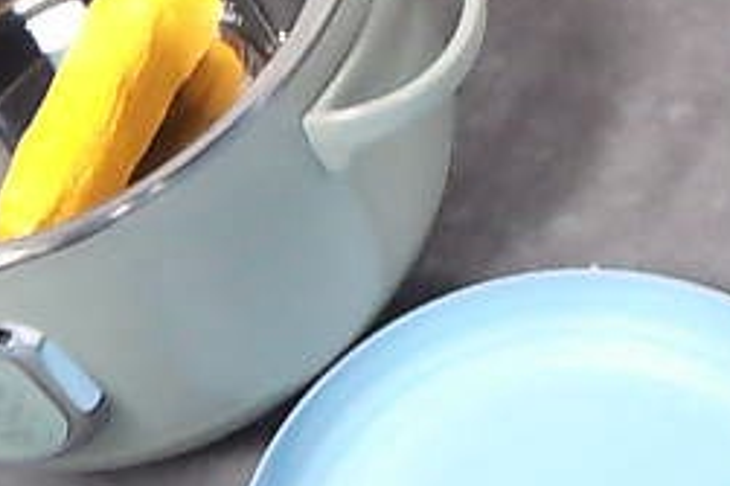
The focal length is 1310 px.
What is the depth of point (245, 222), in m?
0.363
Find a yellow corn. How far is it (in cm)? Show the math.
Location: (155, 10)
Edges: (55, 78), (156, 131)
Size in the image = sqrt((156 - 55)^2 + (131 - 78)^2) = 114 px
True size: about 3.8 cm
Depth = focal length * true size / size in the image = 1310 * 3.8 / 114 = 43.7 cm
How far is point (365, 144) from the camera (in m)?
0.361
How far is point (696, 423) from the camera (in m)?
0.397
